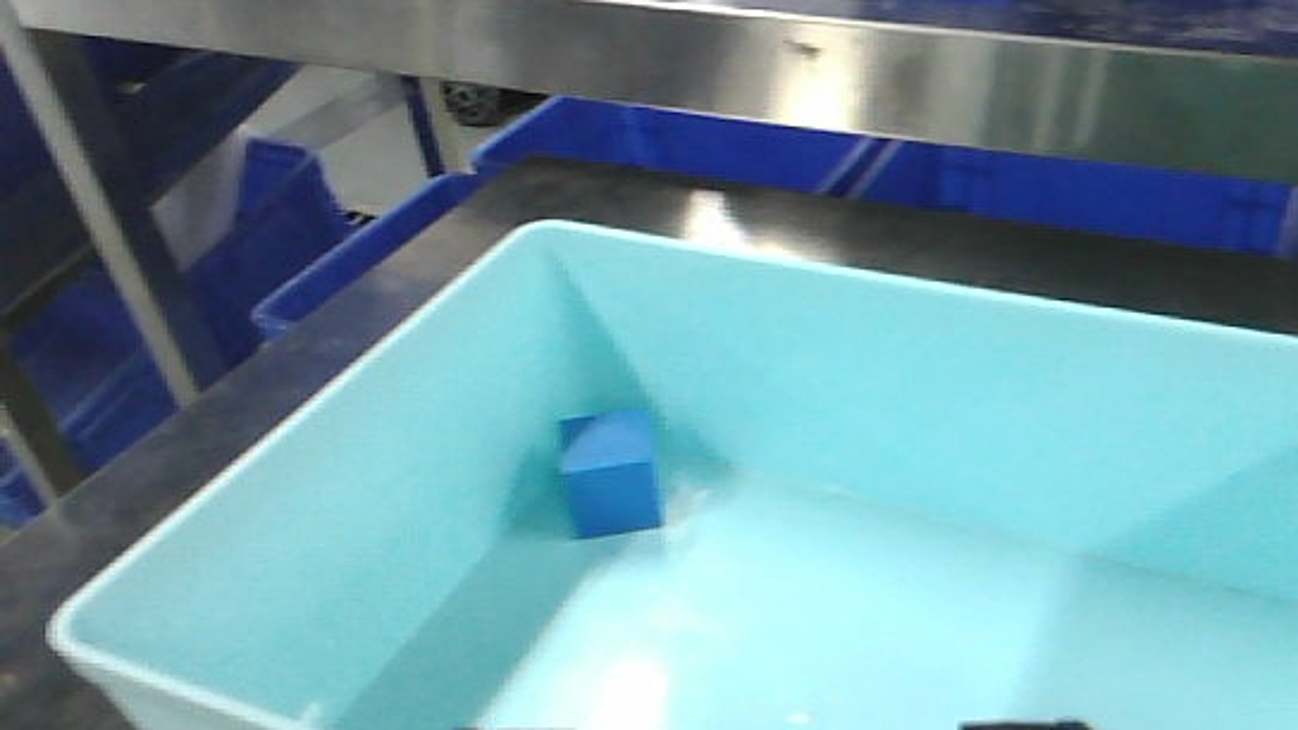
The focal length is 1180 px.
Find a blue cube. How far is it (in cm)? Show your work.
Pixel: (607, 447)
Endpoints: (603, 414), (616, 533)
Size in pixels = √((616 - 603)² + (533 - 414)²) = 120 px
True size ≈ 4.7 cm
Depth = focal length · true size / size in pixels = 1180 · 4.7 / 120 = 46.2 cm
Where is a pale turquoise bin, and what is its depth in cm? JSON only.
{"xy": [957, 506], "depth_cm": 45.6}
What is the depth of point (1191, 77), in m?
0.55
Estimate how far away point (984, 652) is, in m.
0.41
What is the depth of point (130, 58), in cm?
129.6
